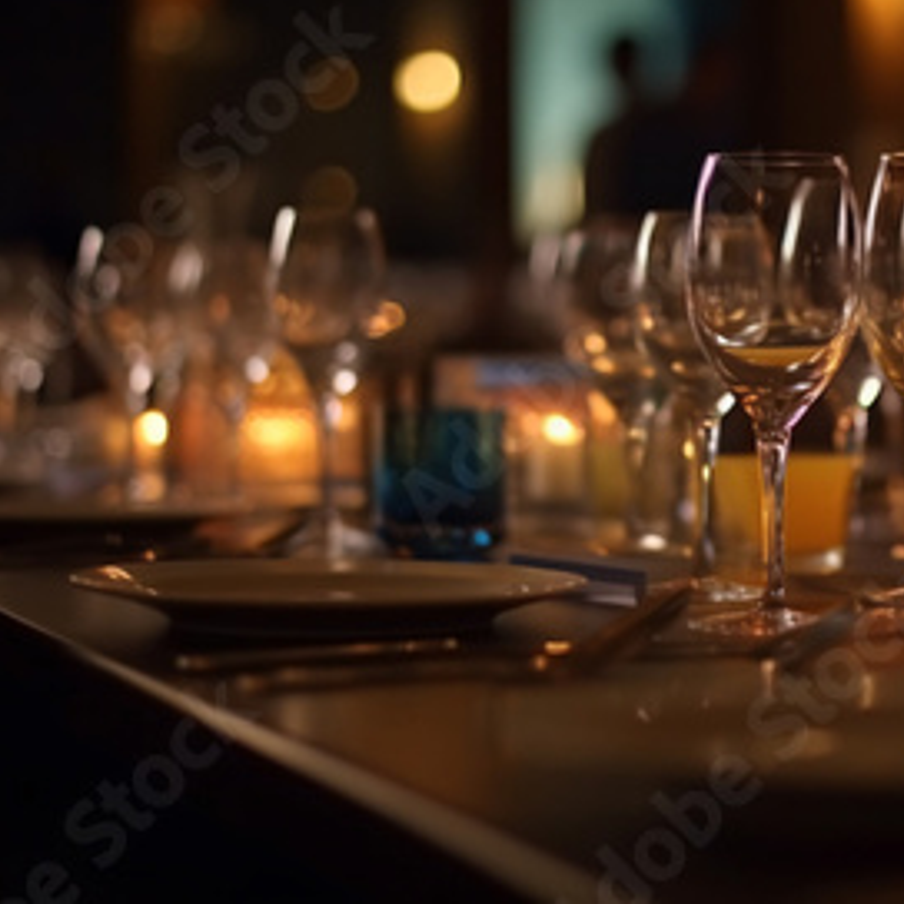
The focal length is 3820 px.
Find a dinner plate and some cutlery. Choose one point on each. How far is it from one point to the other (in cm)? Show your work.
Dinner plate: at (330, 593), depth ~ 149.3 cm
Cutlery: at (453, 649), depth ~ 140.1 cm
Offset across the image ~ 5.5 cm
Depth offset = 149.3 - 140.1 = 9.2 cm
Total distance = sqrt(offset across the image**2 + depth offset**2) = sqrt(5.5**2 + 9.2**2) = 10.7 cm
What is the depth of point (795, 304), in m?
1.530
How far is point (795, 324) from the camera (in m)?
1.529
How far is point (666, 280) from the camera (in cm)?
177.8
